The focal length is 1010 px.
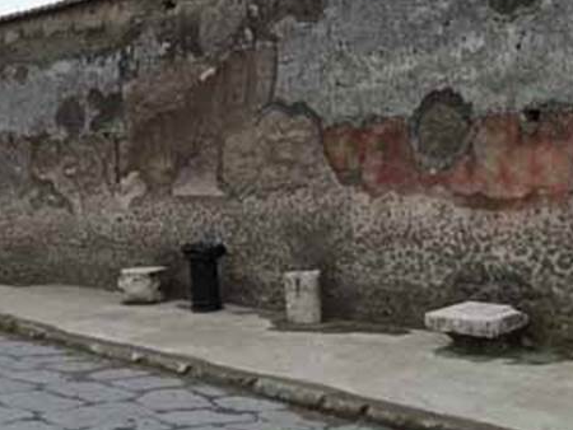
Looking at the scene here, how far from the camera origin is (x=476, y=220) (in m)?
7.12

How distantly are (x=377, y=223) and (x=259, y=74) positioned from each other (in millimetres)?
1916

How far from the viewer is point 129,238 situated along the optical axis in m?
10.1

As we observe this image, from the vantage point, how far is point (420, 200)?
24.6 feet

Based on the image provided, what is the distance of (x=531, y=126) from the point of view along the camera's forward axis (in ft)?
22.3

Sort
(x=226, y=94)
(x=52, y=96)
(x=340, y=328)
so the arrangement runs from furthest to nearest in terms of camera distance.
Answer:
(x=52, y=96) → (x=226, y=94) → (x=340, y=328)

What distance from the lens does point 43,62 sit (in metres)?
11.5

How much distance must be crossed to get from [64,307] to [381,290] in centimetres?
313

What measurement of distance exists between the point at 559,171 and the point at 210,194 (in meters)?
3.64

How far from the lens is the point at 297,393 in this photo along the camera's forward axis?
5.66 metres

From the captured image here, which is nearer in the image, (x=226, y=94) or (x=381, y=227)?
(x=381, y=227)

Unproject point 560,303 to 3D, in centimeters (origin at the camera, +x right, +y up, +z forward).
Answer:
(182, -58, 662)

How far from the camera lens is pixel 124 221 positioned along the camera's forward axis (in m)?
10.2

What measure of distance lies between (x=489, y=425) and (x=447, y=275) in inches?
99.7

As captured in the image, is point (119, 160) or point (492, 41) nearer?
point (492, 41)

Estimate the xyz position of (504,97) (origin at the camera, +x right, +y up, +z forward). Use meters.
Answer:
(1.52, 0.82, 6.94)

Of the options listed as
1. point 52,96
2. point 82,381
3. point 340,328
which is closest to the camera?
point 82,381

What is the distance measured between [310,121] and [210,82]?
4.67 ft

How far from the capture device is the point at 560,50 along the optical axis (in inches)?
260

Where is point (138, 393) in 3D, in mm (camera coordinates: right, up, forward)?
(-858, -1036, 5915)

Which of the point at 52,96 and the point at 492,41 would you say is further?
the point at 52,96

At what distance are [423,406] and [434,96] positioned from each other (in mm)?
2876

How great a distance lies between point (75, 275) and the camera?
1082 centimetres
